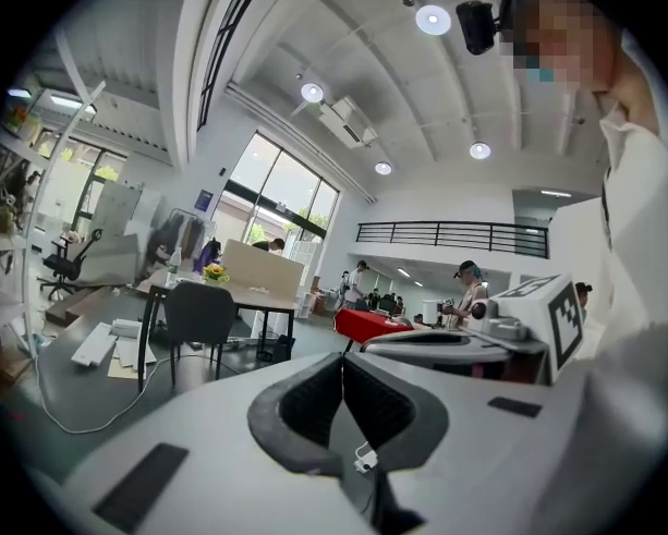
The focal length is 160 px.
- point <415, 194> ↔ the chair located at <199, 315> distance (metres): 6.09
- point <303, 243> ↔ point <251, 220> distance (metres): 1.57
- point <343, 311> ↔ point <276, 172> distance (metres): 4.43
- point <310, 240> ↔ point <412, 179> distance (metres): 4.25
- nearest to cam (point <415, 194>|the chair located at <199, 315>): chair located at <199, 315>
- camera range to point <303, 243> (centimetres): 443
